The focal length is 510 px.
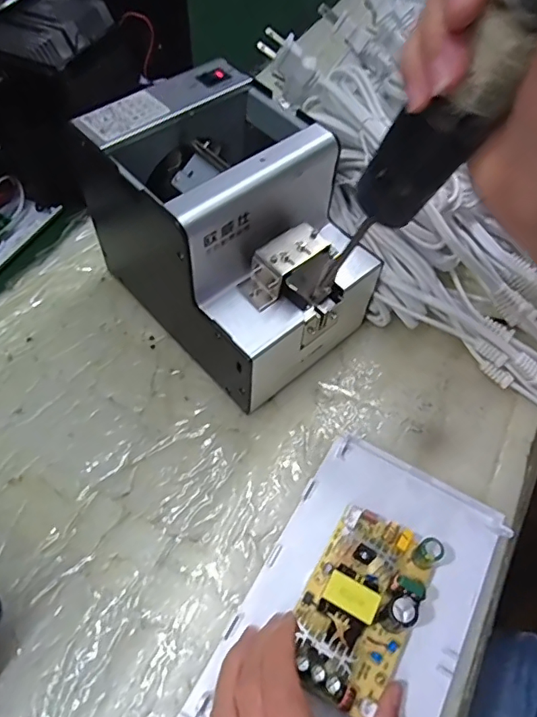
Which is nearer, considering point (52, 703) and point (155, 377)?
point (52, 703)

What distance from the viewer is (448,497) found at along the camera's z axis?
0.346m

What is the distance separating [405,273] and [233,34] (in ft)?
3.877

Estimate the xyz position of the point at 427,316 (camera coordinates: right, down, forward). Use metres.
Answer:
(0.118, -0.031, 0.382)

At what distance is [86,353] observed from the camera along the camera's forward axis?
0.395 meters

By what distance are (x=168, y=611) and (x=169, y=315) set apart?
213mm

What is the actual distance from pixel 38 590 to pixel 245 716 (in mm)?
146

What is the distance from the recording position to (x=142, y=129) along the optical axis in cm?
32.1

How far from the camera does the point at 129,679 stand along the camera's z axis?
0.929ft

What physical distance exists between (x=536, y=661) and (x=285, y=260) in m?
0.430

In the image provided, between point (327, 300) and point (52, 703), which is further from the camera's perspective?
point (327, 300)

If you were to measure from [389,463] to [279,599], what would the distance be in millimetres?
117

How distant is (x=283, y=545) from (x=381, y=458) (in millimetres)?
92

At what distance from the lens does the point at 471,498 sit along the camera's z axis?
0.345m

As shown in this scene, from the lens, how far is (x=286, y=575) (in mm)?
311

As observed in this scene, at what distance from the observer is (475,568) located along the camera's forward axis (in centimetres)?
32.1

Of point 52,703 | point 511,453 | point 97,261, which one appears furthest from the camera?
point 97,261

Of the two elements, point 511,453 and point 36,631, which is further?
point 511,453

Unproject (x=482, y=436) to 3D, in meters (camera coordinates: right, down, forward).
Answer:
(0.156, 0.057, 0.376)

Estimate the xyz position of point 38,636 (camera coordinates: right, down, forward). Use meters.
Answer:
(-0.131, 0.158, 0.293)

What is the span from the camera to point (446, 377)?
0.399 m

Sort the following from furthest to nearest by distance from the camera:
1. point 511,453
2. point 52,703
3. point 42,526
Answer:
point 511,453 → point 42,526 → point 52,703

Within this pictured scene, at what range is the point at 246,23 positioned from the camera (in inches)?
49.82
